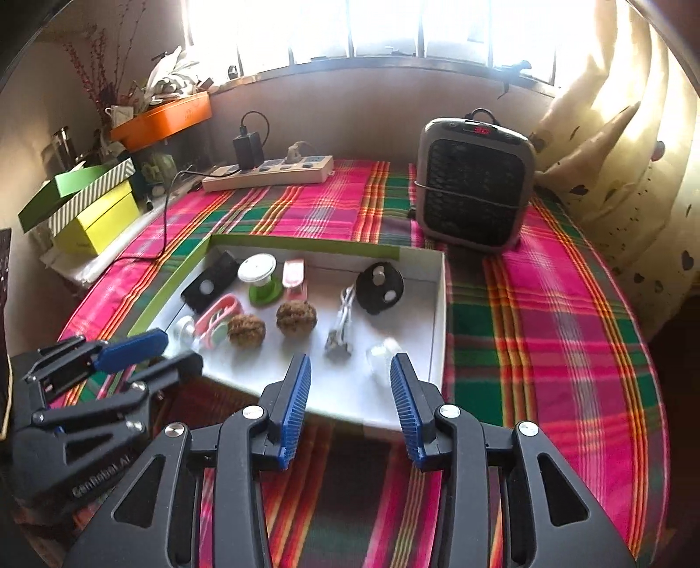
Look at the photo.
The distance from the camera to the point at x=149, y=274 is 286 mm.
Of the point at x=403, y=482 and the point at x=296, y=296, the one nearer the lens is the point at x=403, y=482.
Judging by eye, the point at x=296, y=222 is 325 mm from the camera.
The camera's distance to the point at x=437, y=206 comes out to 248 mm.
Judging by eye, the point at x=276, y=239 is 245 mm from the camera.
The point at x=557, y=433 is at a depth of 129 mm.
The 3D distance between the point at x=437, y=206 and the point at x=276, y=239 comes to 161 mm.
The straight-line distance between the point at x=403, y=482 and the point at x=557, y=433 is 118 mm.
